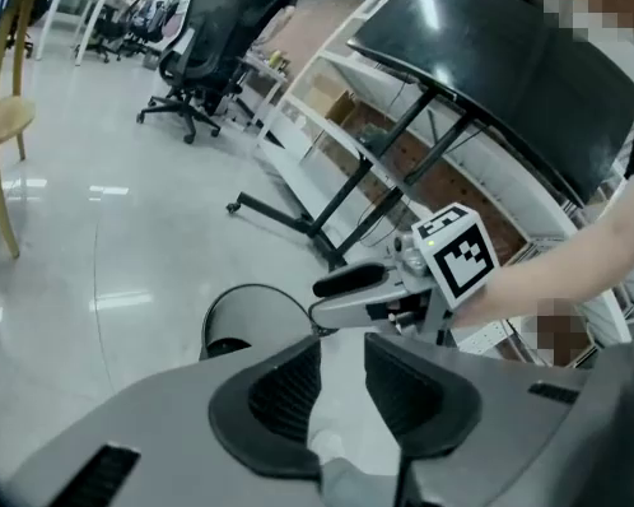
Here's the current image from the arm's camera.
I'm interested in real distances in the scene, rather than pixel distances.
As the crow flies, point column 374, row 203 to point column 332, row 84 is 38.4 inches.
Out of point column 406, row 287 and point column 182, row 153, closest to the camera is point column 406, row 287.
The depth of point column 502, row 228 is 37.7 inches.
